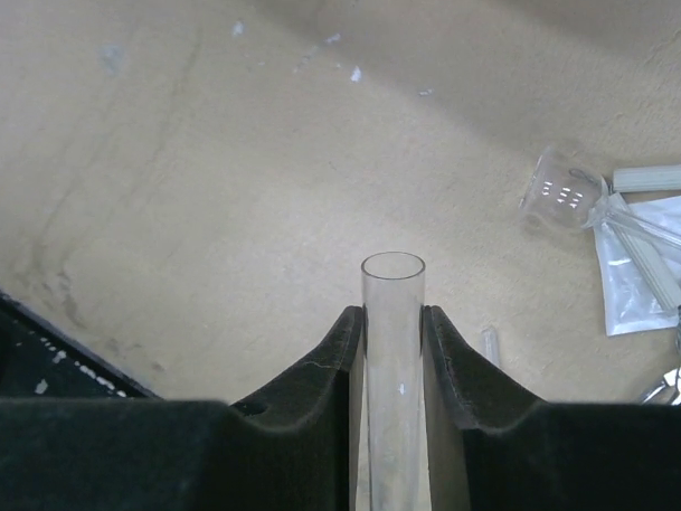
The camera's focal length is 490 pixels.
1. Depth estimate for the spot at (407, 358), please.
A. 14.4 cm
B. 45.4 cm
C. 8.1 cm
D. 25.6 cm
A.
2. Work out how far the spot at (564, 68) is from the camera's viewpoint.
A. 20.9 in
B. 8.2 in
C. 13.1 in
B.
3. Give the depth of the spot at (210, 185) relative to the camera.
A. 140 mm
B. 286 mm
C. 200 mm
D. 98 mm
B.
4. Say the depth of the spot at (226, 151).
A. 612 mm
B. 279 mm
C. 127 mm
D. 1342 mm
B.
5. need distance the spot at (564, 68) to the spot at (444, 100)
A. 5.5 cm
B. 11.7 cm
A.
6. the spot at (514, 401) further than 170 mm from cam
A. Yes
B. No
B.
